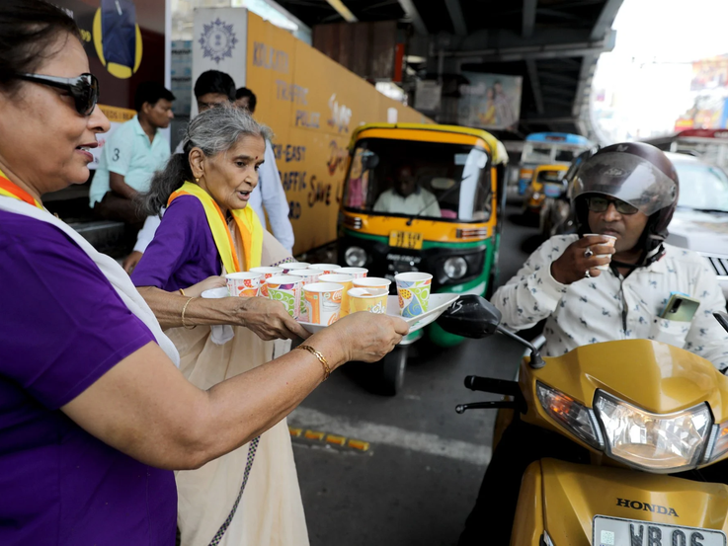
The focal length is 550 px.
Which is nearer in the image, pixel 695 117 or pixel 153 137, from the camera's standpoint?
pixel 153 137

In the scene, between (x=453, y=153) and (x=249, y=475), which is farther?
(x=453, y=153)

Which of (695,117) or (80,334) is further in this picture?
(695,117)

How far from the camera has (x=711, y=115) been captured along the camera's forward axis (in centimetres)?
5613

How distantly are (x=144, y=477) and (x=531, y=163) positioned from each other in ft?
76.3

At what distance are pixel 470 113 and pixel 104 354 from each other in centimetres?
2374

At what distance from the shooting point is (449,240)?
5216 millimetres

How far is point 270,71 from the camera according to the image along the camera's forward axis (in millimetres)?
6944

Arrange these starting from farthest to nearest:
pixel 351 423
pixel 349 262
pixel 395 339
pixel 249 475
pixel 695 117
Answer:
pixel 695 117, pixel 349 262, pixel 351 423, pixel 249 475, pixel 395 339

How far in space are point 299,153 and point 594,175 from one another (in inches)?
260

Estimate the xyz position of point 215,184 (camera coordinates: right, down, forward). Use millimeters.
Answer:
(-552, -331, 2043)

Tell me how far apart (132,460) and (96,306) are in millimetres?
400

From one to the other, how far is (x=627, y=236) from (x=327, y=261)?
612cm

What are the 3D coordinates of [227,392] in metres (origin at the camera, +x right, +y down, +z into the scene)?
(-0.25, 0.22, 0.99)

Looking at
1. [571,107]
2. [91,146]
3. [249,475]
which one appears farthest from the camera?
[571,107]

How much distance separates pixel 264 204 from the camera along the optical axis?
4.44 m

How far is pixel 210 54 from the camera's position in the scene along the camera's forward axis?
19.9ft

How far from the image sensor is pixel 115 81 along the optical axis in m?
5.00

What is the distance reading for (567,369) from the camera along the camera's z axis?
1.76 meters

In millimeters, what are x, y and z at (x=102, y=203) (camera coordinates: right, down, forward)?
(-1982, -523, 4155)

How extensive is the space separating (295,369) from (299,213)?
25.3ft

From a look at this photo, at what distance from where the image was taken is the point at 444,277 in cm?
515

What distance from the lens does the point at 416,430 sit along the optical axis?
3949 millimetres
